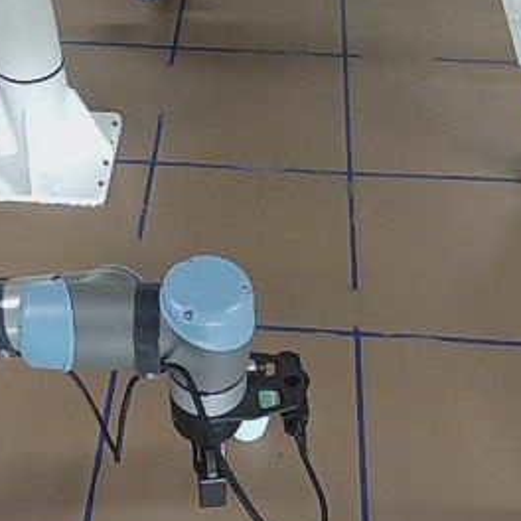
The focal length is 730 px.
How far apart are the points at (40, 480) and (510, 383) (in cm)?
75.9
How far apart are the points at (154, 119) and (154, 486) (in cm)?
85.0
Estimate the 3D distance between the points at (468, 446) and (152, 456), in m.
0.484
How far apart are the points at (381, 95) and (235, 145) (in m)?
0.371
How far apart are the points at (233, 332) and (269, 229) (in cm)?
83.4
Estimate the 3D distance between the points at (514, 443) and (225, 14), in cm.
126.4
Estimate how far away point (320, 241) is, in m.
1.363
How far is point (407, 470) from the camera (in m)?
1.094
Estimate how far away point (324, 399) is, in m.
1.163
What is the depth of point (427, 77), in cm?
165.5
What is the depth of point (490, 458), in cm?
110.7
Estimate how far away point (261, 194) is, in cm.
144.1
